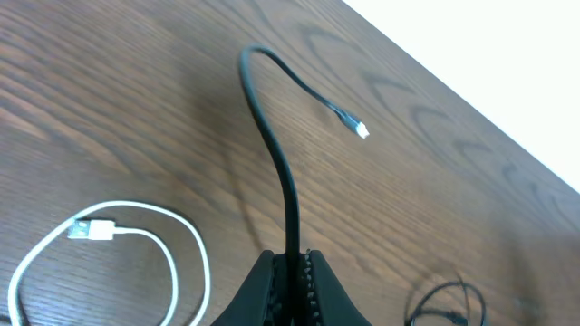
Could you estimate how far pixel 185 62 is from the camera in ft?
0.925

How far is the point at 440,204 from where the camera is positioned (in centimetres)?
41.7

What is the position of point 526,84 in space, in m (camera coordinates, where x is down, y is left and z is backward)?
(-0.126, -0.376, -0.468)

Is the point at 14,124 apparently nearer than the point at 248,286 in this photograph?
No

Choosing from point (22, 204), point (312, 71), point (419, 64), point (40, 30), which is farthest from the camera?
point (419, 64)

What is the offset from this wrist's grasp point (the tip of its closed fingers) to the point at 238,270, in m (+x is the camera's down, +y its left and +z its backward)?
(0.061, 0.046, -0.163)

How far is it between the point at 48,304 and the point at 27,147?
0.110m

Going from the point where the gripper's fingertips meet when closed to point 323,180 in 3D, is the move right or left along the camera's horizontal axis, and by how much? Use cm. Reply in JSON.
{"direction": "right", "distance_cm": 3.5}

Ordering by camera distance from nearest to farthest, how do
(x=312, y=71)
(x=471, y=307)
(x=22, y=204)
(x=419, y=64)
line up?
1. (x=22, y=204)
2. (x=312, y=71)
3. (x=471, y=307)
4. (x=419, y=64)

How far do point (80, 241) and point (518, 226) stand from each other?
0.622 m

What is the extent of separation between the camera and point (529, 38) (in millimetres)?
402

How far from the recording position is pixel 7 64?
0.214m

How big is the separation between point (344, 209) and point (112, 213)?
0.735ft

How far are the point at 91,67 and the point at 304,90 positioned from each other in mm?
208

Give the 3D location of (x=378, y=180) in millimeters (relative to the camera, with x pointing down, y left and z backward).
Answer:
(22, -107, -368)

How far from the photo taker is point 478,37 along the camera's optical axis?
42.0cm

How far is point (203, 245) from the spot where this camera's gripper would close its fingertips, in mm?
174

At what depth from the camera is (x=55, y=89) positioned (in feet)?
0.738

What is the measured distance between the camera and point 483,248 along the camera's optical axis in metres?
0.441

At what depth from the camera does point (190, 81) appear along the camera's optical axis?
28.0cm

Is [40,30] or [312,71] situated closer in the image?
[40,30]

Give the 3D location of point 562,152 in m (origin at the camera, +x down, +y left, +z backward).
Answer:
(-0.021, -0.535, -0.577)

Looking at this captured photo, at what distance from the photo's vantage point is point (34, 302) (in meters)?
0.190

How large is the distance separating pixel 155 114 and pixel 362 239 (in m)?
0.250

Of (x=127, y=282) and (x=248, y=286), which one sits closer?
(x=248, y=286)

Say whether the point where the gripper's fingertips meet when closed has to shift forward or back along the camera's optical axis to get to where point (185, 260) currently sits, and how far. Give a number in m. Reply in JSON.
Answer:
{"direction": "forward", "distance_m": 0.144}

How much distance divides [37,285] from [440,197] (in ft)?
1.462
